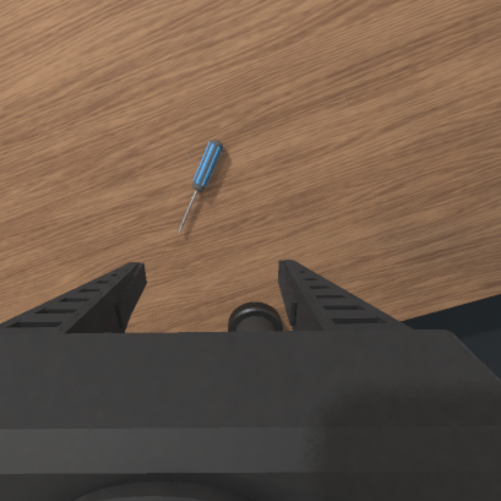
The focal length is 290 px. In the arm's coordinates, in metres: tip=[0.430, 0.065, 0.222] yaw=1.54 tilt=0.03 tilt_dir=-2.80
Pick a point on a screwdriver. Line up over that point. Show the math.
Screwdriver: pixel (203, 172)
Where the gripper would land: (227, 170)
Gap right in the picture: about -0.031 m
Gap up in the picture: about 0.001 m
Picture right, in the arm's axes = (cos(yaw), sin(yaw)) = (cos(1.54), sin(1.54)) = (0.031, 1.000)
Picture up, in the arm's axes = (-sin(yaw), cos(yaw)) = (-1.000, 0.031)
Move = gap right * picture right + gap up * picture up = -0.031 * (0.031, 1.000) + 0.001 * (-1.000, 0.031) = (-0.002, -0.031) m
New position = tip + move = (0.430, 0.065) + (-0.002, -0.031) = (0.428, 0.034) m
Length of the move = sqrt((-0.002)^2 + (-0.031)^2) = 0.031 m
Lined up already (within 0.02 m)? 0.031 >= 0.02, so no
